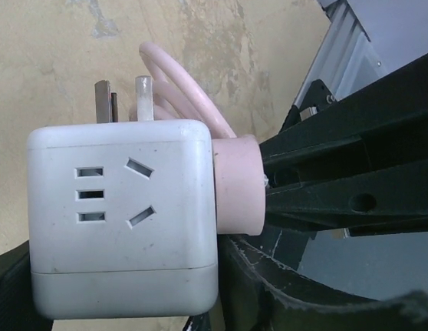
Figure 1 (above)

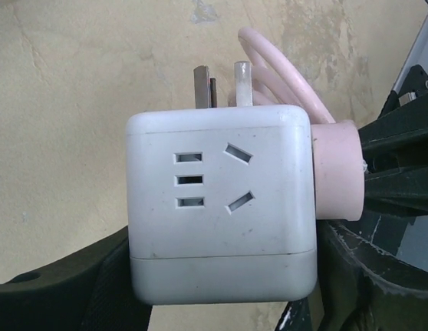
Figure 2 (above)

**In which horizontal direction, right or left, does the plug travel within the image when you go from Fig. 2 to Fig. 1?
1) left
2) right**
1

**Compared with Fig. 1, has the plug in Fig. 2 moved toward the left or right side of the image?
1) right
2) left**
1

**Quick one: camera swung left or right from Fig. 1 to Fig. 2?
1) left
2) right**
1

